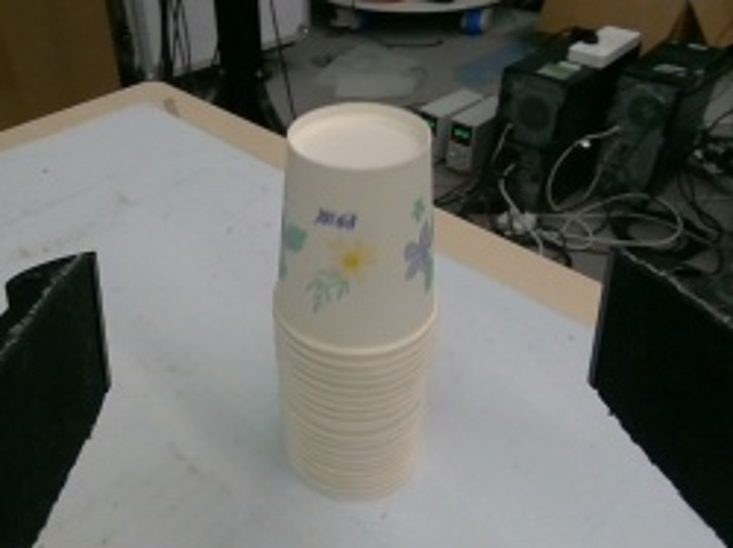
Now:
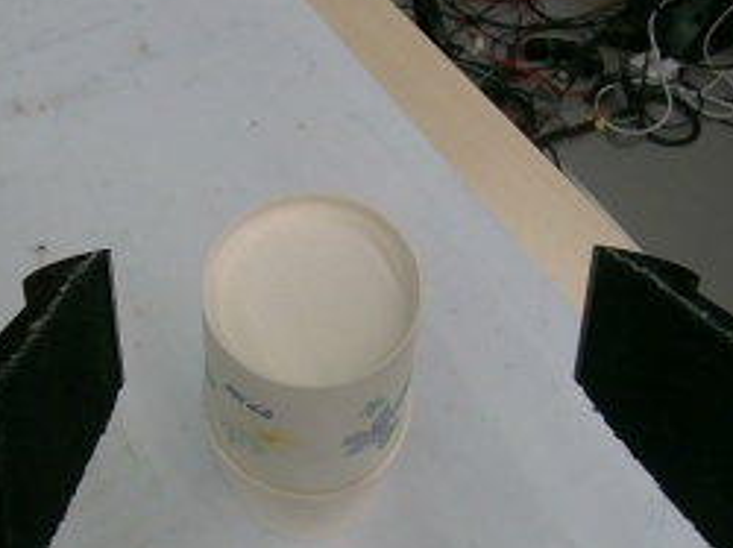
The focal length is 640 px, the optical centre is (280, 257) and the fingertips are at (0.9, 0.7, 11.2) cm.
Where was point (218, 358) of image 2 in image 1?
[304, 176]
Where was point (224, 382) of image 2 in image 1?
[315, 210]
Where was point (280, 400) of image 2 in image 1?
[358, 193]
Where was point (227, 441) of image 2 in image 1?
[312, 308]
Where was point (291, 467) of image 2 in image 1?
[371, 300]
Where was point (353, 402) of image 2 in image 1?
[406, 196]
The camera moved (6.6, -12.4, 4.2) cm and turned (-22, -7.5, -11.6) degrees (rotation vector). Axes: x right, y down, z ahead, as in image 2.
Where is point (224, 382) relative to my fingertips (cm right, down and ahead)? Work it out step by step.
In image 1: (315, 210)
Lens distortion: small
With the camera's turn undone = (315, 210) rotated by (22, 7.5, 11.6) degrees = (446, -41)
Disparity in y = -41 - 382 = -423 px
Pixels from centre = -41 - 257 = -298 px
Depth = (focal length * move down - pixels from centre * move ahead) / disparity = (640 * (-12.4) - (-298) * 4.2) / (-423) = (-7936 - (-1251.6)) / (-423) = -6684.4 / (-423) = 15.8 cm
Right of the camera = (x - centre x) * depth / focal length = (224 - 280) * 15.8 / 640 = -1.4 cm
Down from the camera = (y - centre y) * depth / focal length = (382 - 257) * 15.8 / 640 = 3.1 cm
Offset = (right, down, depth) - fingertips = (-1.4, 3.1, 15.8) - (0.9, 0.7, 11.2) = (-2.3, 2.4, 4.6) cm
Is that point where the fingertips would close? no
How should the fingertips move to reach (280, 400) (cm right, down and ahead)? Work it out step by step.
In image 1: (358, 193)
Lens distortion: small
With the camera's turn undone = (358, 193) rotated by (22, 7.5, 11.6) degrees = (501, -53)
Disparity in y = -53 - 400 = -453 px
Pixels from centre = -53 - 257 = -310 px
Depth = (focal length * move down - pixels from centre * move ahead) / disparity = (640 * (-12.4) - (-310) * 4.2) / (-453) = (-7936 - (-1302)) / (-453) = -6634 / (-453) = 14.6 cm
Right of the camera = (x - centre x) * depth / focal length = (280 - 280) * 14.6 / 640 = 0.0 cm
Down from the camera = (y - centre y) * depth / focal length = (400 - 257) * 14.6 / 640 = 3.3 cm
Offset = (right, down, depth) - fingertips = (0.0, 3.3, 14.6) - (0.9, 0.7, 11.2) = (-0.9, 2.6, 3.4) cm
Is that point where the fingertips would close? no
